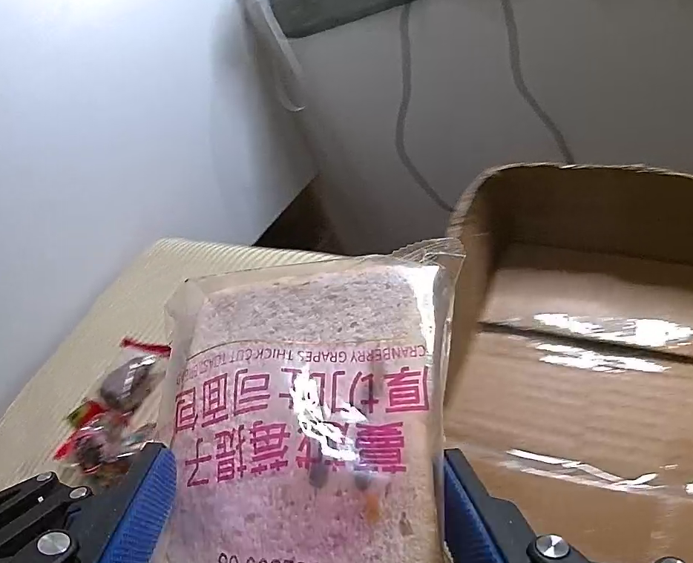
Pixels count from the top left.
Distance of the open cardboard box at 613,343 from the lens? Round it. The camera is 23 cm from the open cardboard box at 613,343.
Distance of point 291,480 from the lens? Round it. The camera is 10 cm from point 291,480.
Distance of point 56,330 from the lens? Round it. The camera is 45 cm from point 56,330.
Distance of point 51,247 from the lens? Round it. The camera is 44 cm from point 51,247.
